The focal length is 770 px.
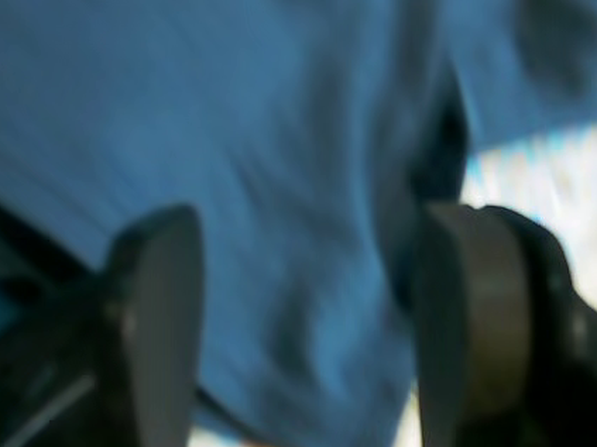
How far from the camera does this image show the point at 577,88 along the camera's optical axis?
30.6 centimetres

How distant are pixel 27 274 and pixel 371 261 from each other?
0.336 feet

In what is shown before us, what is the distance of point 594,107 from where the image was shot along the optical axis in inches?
12.28

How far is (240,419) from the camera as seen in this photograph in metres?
0.199

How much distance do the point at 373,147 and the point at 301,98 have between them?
29 mm

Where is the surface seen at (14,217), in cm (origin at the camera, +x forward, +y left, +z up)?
(17.2, 6.2, 0.1)

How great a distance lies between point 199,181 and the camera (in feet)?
0.656

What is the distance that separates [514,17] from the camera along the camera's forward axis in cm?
28.8

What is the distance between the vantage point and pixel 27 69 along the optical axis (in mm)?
177

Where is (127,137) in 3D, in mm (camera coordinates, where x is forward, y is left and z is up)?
(189, 41, 20)

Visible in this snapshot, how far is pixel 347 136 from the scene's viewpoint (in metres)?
0.232

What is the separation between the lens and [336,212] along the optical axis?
0.744 feet

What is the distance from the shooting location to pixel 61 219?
177 mm

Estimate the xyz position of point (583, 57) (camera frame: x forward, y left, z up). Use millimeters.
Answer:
(306, -113, 65)
